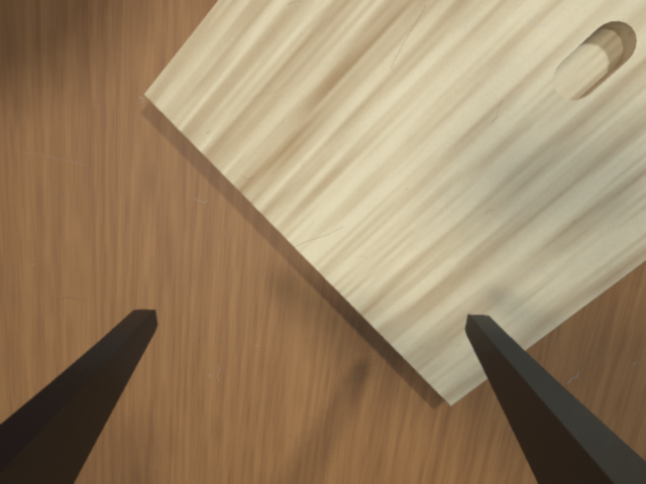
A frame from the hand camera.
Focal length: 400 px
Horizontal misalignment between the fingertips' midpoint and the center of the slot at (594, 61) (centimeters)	10.4
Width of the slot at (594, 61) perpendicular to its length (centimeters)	1.3
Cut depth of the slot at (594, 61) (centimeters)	0.7
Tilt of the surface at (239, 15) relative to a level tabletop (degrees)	0
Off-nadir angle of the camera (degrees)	13
